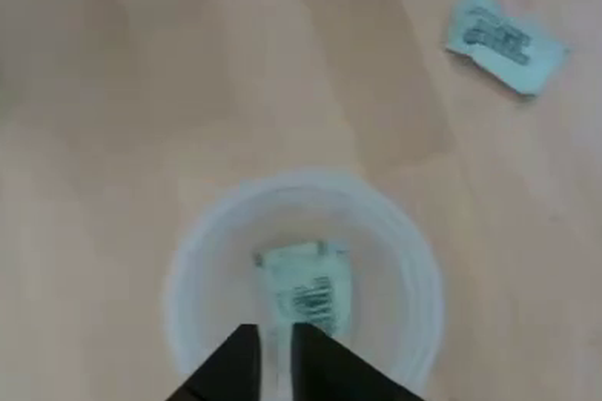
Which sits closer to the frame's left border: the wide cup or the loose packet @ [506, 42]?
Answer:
the wide cup
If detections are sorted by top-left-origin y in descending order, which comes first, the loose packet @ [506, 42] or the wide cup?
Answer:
the wide cup
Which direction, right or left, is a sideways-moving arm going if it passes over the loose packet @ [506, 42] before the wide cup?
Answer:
left
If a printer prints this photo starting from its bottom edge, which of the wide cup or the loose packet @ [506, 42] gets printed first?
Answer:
the wide cup
